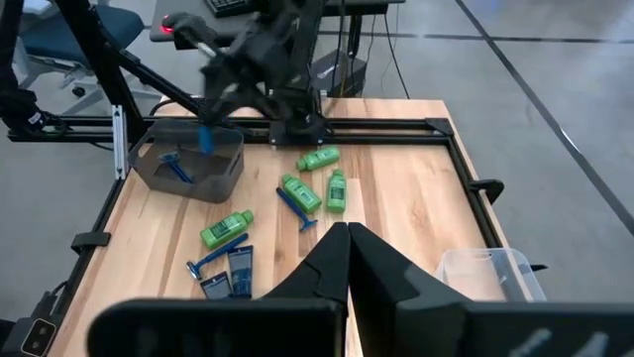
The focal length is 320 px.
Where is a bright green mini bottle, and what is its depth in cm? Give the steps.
Position in the image: (324, 157)
Opposite edges: (297, 166), (337, 152)
Apparent size = √((337 − 297)² + (166 − 152)²) = 42 px
Physical size ≈ 9.6 cm
Distance from the camera = focal length × physical size ÷ apparent size = 320 × 9.6 ÷ 42 = 73.1 cm
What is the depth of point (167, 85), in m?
0.639
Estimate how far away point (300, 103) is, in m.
0.675
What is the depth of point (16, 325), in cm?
44.1
